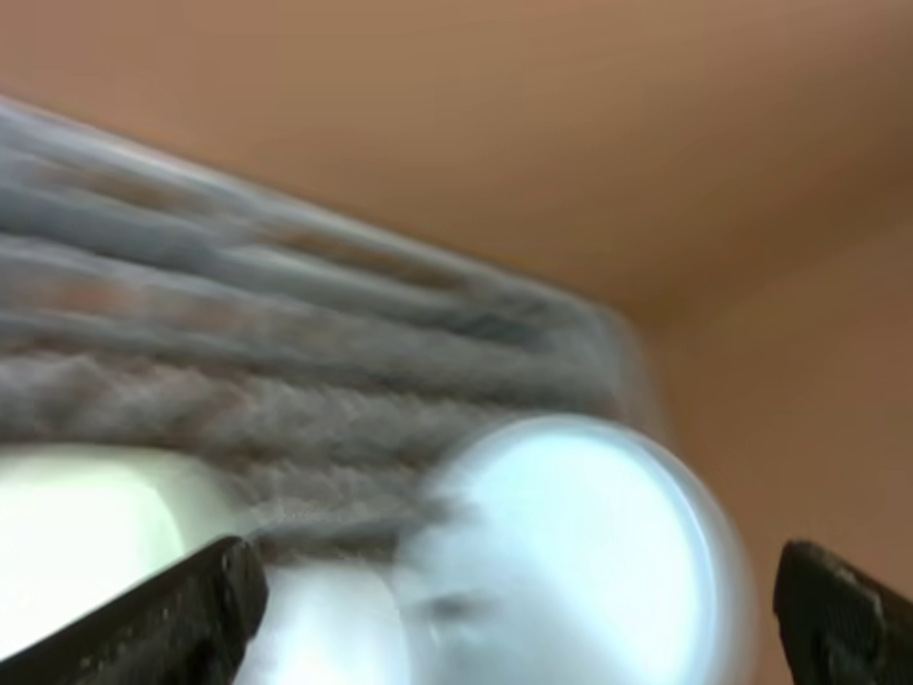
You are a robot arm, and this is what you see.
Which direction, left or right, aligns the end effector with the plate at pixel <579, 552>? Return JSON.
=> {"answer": "right"}
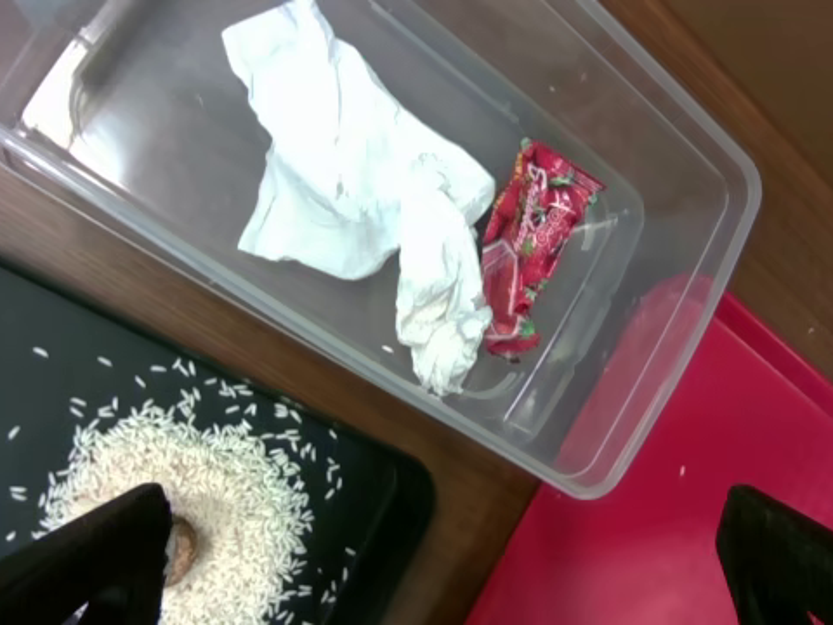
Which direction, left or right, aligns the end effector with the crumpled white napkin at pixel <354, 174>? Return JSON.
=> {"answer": "left"}
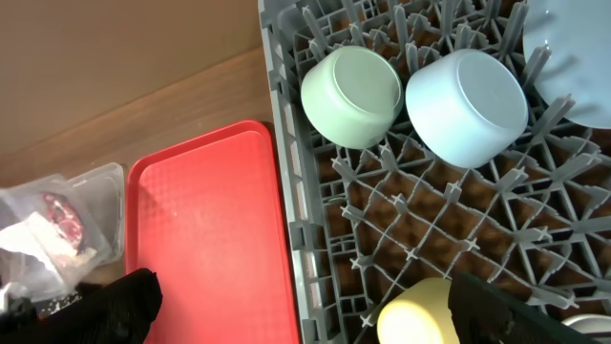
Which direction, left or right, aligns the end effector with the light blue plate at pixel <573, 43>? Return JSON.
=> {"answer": "right"}
